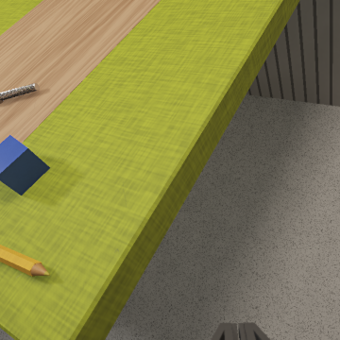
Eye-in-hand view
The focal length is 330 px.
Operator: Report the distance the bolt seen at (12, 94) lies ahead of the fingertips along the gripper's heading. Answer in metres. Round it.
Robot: 0.19 m along the approach axis.
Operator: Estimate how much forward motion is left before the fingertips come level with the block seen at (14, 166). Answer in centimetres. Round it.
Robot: 9 cm from the fingertips.
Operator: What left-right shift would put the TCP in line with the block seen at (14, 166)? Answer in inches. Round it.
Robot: Something like 6 in left.
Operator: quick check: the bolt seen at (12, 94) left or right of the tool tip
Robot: Should be left.
